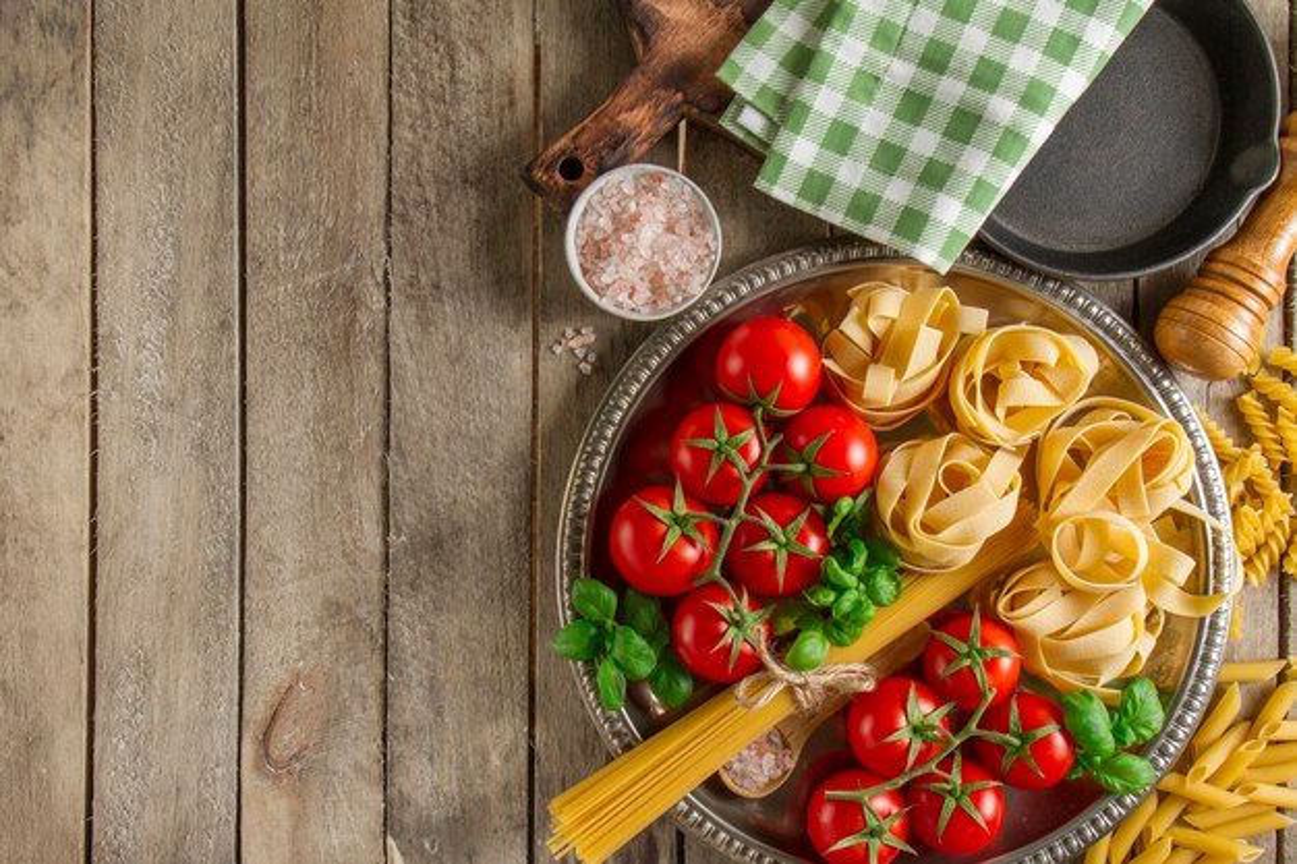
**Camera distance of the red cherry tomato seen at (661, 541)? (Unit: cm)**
88.9 centimetres

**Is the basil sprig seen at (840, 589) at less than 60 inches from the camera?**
yes

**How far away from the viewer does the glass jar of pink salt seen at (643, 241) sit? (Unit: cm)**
93.3 centimetres

